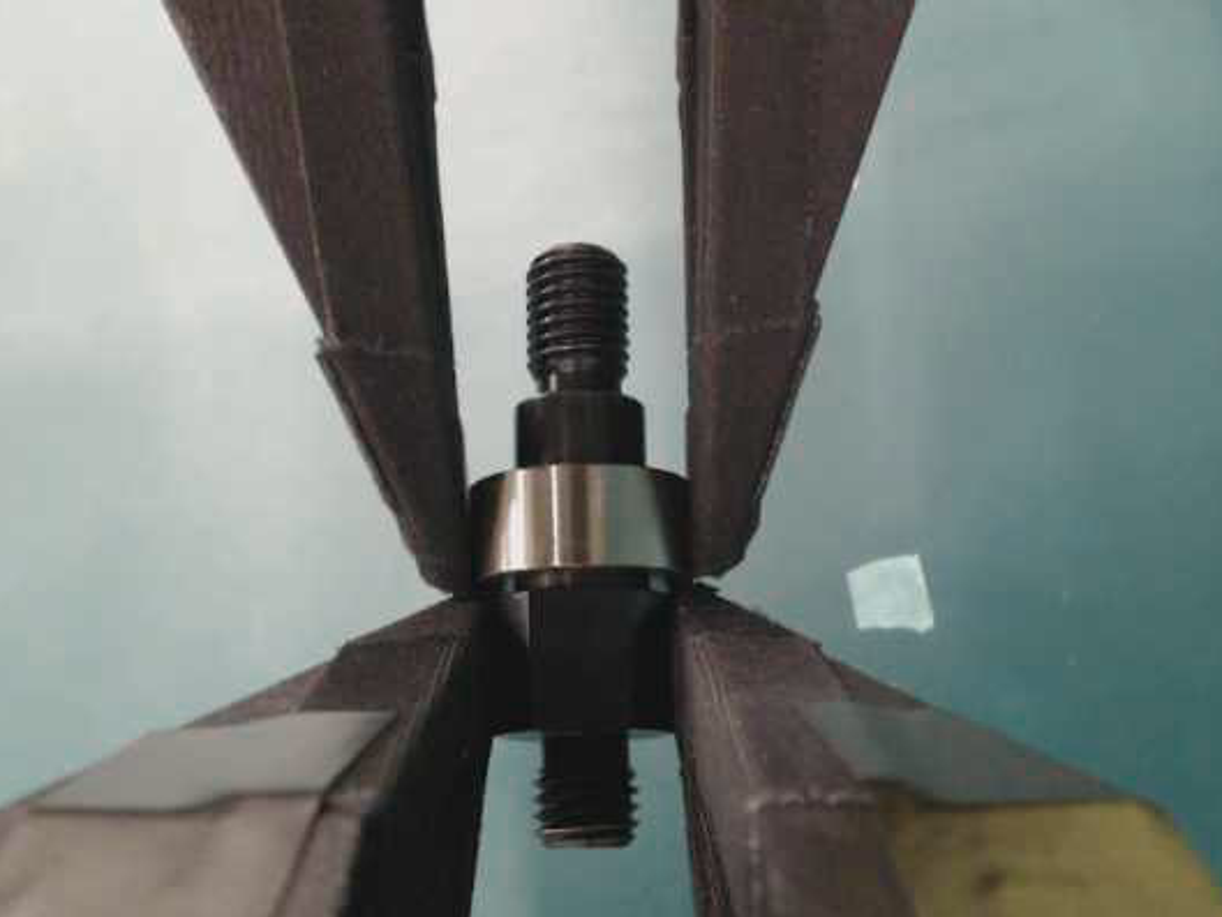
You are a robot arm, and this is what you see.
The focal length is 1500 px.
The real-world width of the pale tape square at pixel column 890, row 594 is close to 1.2 centimetres.
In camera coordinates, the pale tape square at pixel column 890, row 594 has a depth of 22.2 centimetres.
